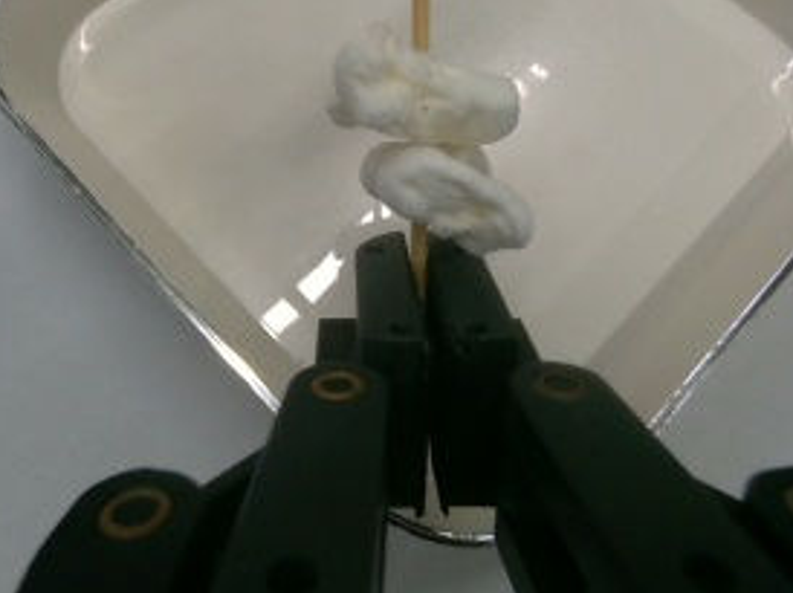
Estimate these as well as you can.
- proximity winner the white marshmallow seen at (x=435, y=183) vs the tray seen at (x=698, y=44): The white marshmallow.
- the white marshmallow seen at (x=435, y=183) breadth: 14 mm.
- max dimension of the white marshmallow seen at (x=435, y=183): 26 mm.
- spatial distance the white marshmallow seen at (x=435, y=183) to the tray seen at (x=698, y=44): 97 mm.
